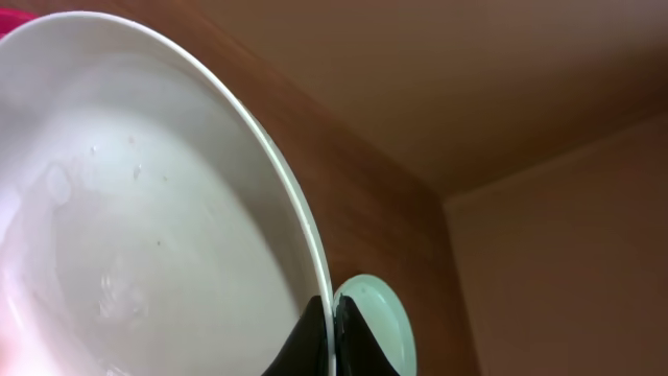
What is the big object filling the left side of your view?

It is a round, white, glossy dish, like a plate or shallow bowl.

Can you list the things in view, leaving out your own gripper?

Large white dish, smaller pale round dish, pinkish-red item, brown surface, beige walls

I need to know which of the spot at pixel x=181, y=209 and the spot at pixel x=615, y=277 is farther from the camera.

The spot at pixel x=615, y=277

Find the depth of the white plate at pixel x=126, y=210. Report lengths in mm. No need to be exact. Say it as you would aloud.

One hundred thirty-one millimetres

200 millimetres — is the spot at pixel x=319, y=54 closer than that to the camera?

No

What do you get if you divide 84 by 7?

12

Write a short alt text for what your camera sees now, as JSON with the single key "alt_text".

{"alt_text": "Close-up of a large white round dish beside a smaller pale one on a brown surface, with black gripper tips at the bottom edge."}

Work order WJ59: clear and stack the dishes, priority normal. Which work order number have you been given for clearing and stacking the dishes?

The work order number is WJ59.

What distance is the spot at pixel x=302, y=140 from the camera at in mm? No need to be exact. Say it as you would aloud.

Five hundred forty-three millimetres

